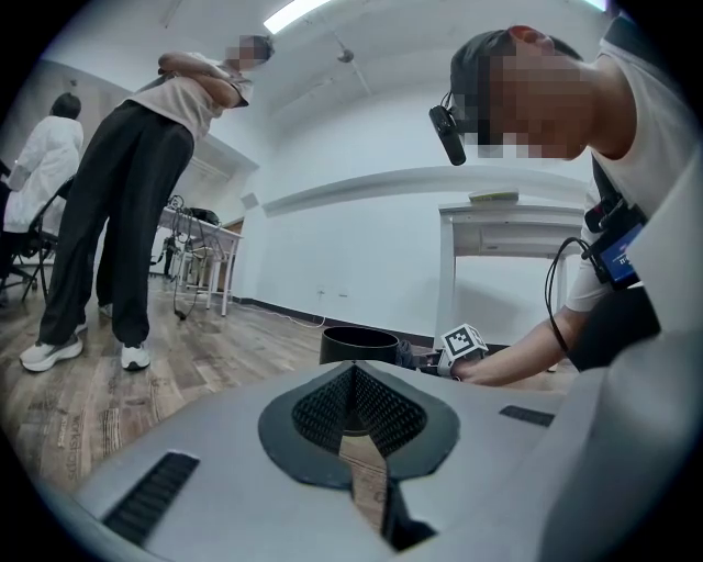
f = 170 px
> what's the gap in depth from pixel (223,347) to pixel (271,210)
The camera's distance to pixel (271,210) is greater than its distance to pixel (223,347) by 1.58 meters.
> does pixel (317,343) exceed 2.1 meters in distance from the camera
Nope
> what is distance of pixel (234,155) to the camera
Pixel (234,155) has a depth from the camera of 1.81 meters.
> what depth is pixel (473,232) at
The distance from the camera to pixel (473,232) is 0.62 meters.
